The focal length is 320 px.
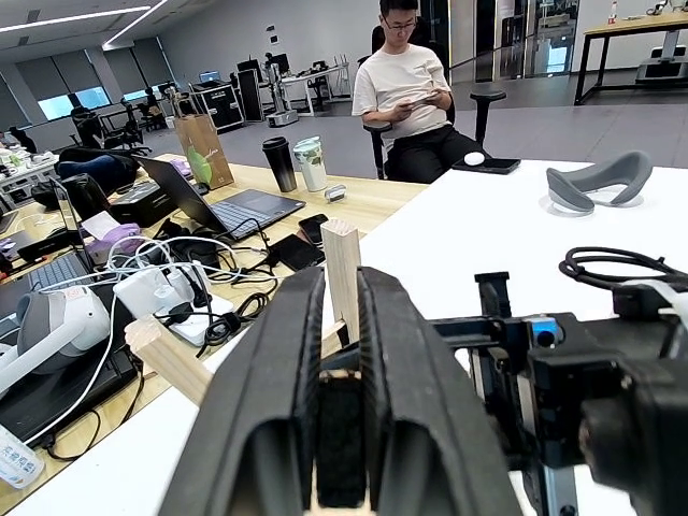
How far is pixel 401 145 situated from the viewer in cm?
169.5

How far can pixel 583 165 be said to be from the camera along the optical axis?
2.434ft

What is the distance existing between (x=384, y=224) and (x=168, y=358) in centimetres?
61.0

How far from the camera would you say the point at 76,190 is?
916 millimetres

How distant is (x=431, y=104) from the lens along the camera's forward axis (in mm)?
1623

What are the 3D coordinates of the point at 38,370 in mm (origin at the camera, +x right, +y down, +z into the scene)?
(-463, 160, 494)

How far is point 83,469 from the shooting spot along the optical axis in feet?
1.313

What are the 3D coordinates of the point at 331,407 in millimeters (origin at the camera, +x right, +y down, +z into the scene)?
(-2, 32, 73)

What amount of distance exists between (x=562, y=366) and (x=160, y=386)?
1.799ft

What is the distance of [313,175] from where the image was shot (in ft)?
3.395

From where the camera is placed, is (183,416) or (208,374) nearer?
(208,374)

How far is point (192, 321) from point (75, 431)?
8.33 inches

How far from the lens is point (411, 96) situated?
5.590ft

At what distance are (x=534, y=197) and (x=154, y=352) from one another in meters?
0.786

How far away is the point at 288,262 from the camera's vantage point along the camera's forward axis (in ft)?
2.337

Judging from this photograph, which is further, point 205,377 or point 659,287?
point 205,377

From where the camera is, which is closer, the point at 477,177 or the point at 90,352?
the point at 90,352

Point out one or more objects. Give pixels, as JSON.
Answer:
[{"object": "crossbar", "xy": [341, 371]}]
